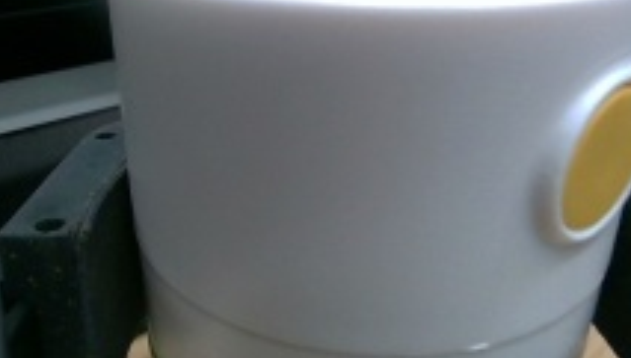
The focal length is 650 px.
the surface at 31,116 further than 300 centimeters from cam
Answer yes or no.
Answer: no
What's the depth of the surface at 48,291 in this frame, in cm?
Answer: I'd say 7.3 centimeters.
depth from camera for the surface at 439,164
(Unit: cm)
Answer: The depth is 5.7 centimeters.
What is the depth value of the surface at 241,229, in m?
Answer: Looks like 0.064 meters.
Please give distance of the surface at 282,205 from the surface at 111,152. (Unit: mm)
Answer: I'd say 39 millimeters.
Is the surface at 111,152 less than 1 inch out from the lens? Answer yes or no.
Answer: no
